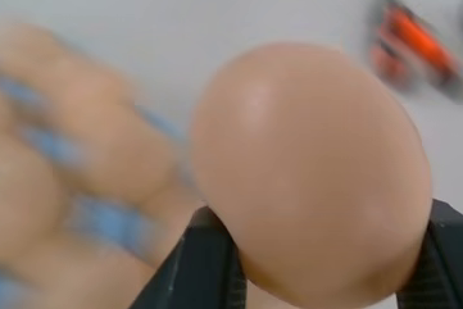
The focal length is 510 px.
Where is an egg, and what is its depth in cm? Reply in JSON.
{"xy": [308, 159], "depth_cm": 7.3}
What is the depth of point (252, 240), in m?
0.07
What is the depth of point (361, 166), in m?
0.07
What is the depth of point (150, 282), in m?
0.07
